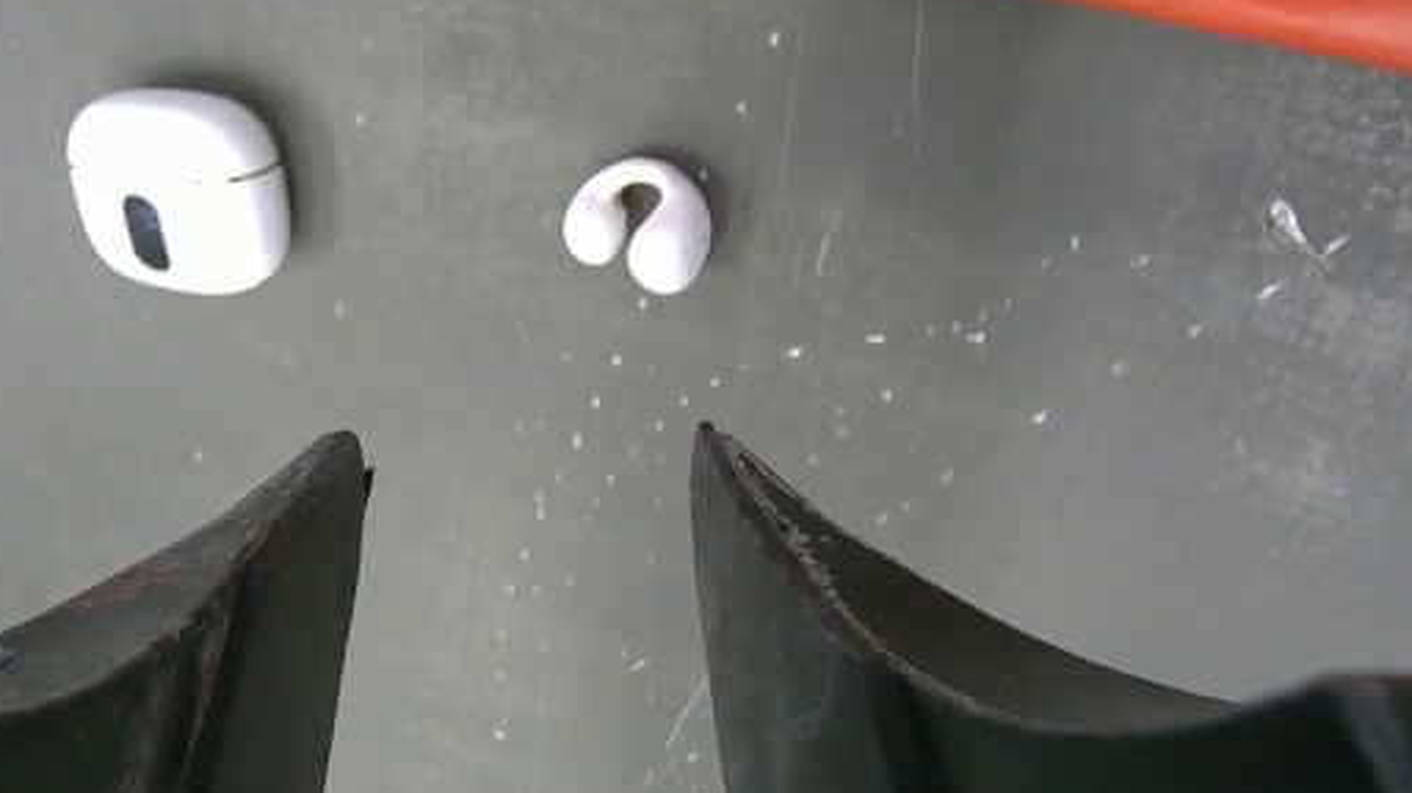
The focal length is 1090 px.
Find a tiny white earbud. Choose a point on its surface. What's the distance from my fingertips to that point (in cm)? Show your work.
Where the fingertips would meet: at (527, 454), depth ~ 14.9 cm
Tiny white earbud: at (670, 250), depth ~ 19.5 cm
Ahead = object depth - fingertip depth = 19.5 - 14.9 = 4.6 cm
Right of the fingertips ~ 2.4 cm
Down from the fingertips ~ -3.0 cm
Total distance = sqrt(ahead**2 + right**2 + down**2) = sqrt(4.6**2 + 2.4**2 + (-3.0)**2) = 6.0 cm
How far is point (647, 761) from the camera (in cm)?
26.9
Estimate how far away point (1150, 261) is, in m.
0.171
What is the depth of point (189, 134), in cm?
22.6
